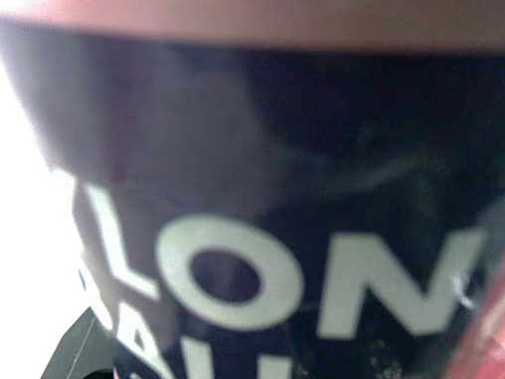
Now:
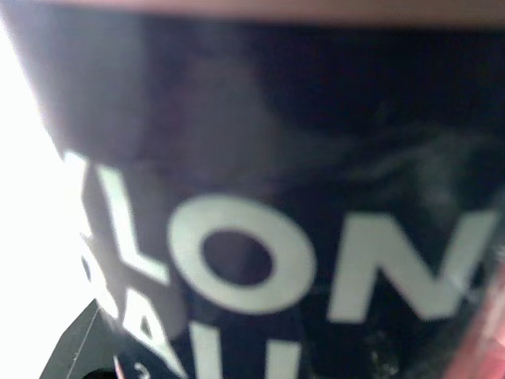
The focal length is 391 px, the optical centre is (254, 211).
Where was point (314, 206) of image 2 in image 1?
moved
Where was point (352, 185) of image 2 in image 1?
moved
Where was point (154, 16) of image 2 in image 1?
moved
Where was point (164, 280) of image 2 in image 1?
moved
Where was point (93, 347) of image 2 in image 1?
on the gripper
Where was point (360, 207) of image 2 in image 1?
moved
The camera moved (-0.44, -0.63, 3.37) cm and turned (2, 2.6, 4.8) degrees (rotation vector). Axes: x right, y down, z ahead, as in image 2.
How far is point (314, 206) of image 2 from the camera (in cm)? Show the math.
Same point in image 1: it moved, so can't triangulate
Depth ≈ 3.9 cm
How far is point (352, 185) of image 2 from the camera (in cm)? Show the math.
Same point in image 1: it moved, so can't triangulate
Depth ≈ 3.7 cm
